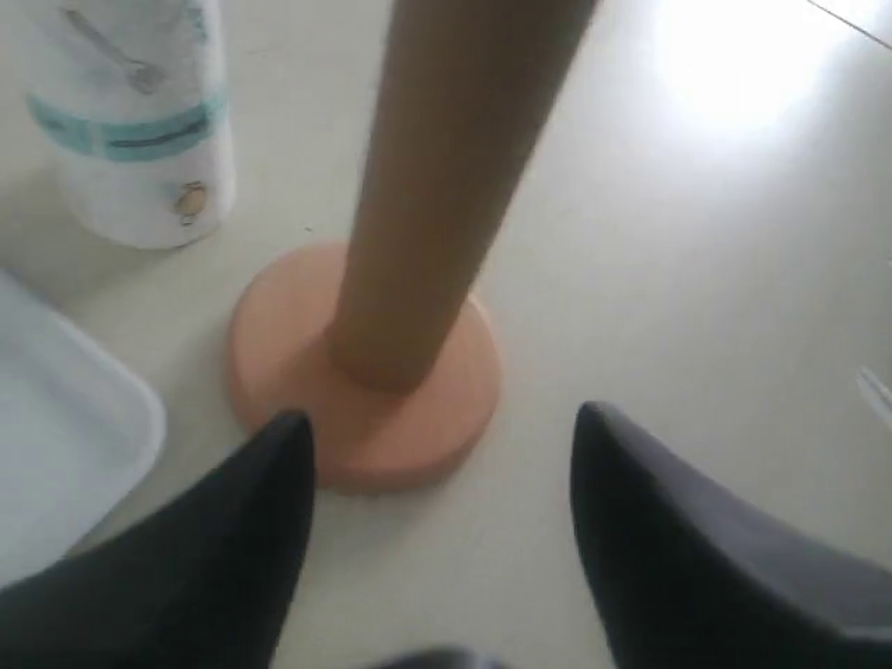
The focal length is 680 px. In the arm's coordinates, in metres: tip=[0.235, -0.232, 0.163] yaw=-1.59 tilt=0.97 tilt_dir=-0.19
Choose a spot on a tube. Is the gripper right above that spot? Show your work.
Tube: pixel (432, 180)
Spot straight below the gripper: (338, 639)
Gap right in the image ≈ 0.002 m
Gap up in the image ≈ 0.098 m
Image right, in the arm's axes = (cos(yaw), sin(yaw)) = (cos(-1.59), sin(-1.59)) = (-0.019, -1.000)
Image up, in the arm's axes = (-sin(yaw), cos(yaw)) = (1.000, -0.019)
Move = gap right · image right + gap up · image up = 0.002 · (-0.019, -1.000) + 0.098 · (1.000, -0.019) = (0.098, -0.004) m
New position = tip + move = (0.235, -0.232) + (0.098, -0.004) = (0.333, -0.236) m
Distance to move = √(0.098² + (-0.004)²) = 0.098 m
Lined up (within 0.02 m)? 0.098 ≥ 0.02, so no
